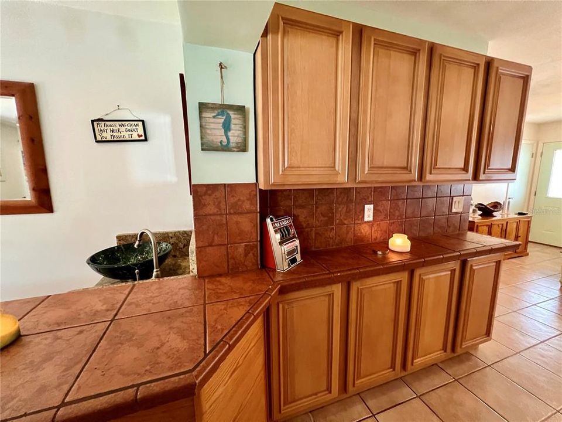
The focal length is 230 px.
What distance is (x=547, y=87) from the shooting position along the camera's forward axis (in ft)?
9.00

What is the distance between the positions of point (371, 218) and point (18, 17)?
8.75 ft

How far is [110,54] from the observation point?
1604 millimetres

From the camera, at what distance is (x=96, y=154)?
5.53ft

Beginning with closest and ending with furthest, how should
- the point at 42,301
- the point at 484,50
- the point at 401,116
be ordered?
the point at 42,301 → the point at 401,116 → the point at 484,50

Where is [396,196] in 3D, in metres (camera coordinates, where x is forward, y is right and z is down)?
(1.77, 0.89, -0.11)

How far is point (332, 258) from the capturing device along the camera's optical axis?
1439mm

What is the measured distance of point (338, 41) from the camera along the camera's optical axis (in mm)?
1163

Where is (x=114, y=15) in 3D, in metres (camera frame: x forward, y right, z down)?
(1.56, -1.13, -1.33)

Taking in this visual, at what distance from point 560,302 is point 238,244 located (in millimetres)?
3824

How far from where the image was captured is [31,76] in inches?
59.7

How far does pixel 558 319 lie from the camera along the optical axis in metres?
2.36

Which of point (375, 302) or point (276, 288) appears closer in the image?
point (276, 288)

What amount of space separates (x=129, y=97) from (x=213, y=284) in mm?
1523

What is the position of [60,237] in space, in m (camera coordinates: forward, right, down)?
(1.71, -1.63, 0.20)

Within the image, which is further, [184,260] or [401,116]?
[184,260]

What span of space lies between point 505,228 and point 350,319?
13.4ft

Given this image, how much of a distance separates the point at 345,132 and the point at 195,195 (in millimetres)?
843

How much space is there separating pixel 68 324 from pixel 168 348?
43 centimetres

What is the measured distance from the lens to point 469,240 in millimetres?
1764

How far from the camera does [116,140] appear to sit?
1.69 meters

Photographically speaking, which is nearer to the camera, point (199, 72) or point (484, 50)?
point (199, 72)

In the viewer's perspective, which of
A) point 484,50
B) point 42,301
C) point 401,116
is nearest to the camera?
point 42,301
